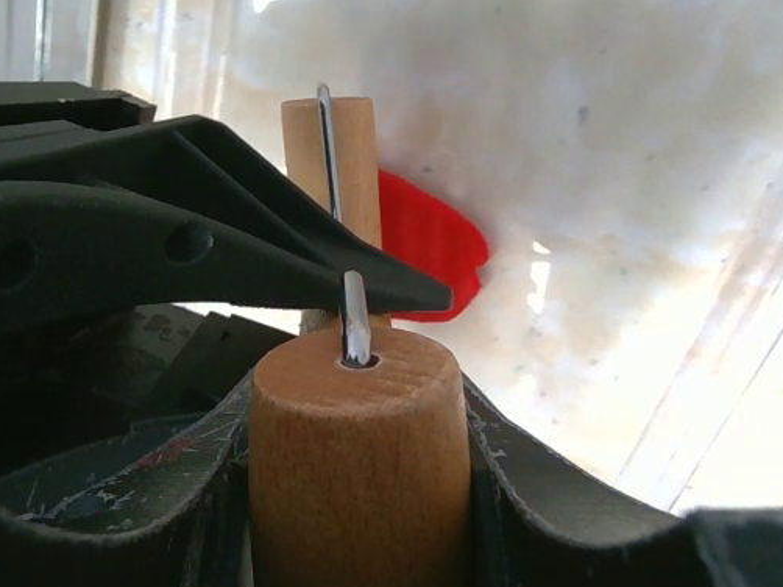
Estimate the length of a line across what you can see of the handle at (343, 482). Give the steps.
Real span ≈ 2.7 cm
Endpoints: (248, 482), (470, 482)
Apparent span = 470 − 248 = 222 px
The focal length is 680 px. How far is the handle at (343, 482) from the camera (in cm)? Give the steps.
Distance = focal length × real span / apparent span = 680 × 2.7 / 222 = 8.3 cm
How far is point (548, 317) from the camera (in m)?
0.25
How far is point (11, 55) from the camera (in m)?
0.33
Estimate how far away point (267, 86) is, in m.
0.27
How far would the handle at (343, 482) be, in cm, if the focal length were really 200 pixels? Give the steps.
Distance = focal length × real span / apparent span = 200 × 2.7 / 222 = 2.4 cm
